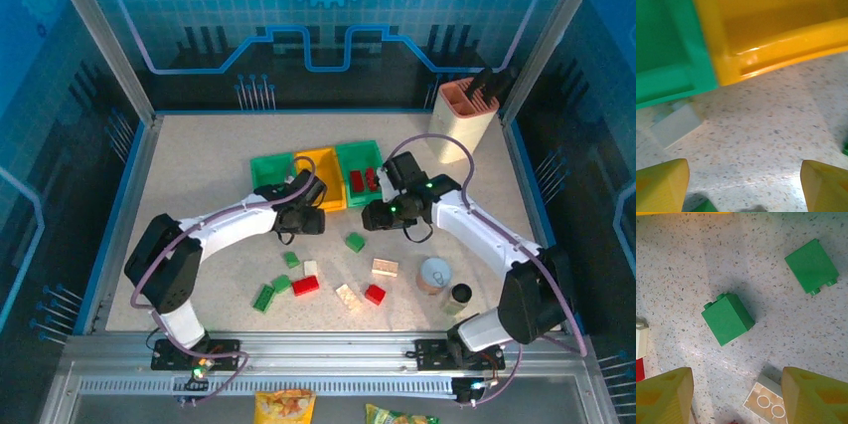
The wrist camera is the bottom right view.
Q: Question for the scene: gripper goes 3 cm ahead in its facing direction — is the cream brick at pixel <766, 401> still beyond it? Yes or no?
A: yes
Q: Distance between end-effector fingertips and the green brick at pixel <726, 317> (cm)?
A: 10 cm
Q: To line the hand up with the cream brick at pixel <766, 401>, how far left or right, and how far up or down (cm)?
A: right by 3 cm / down by 10 cm
